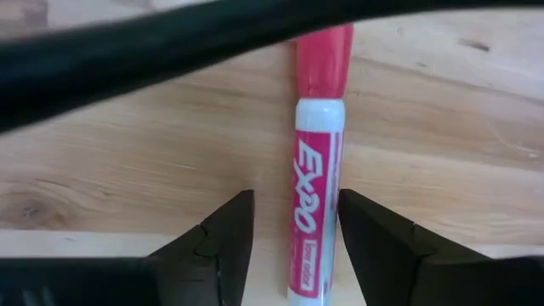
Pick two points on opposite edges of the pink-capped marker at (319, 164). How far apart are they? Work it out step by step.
Real size ≈ 1.7 cm
Opposite edges: (293, 162), (339, 166)
Size in pixels = √((339 − 293)² + (166 − 162)²) = 46 px
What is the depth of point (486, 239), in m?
0.149
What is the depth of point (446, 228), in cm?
14.0
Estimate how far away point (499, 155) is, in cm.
13.6
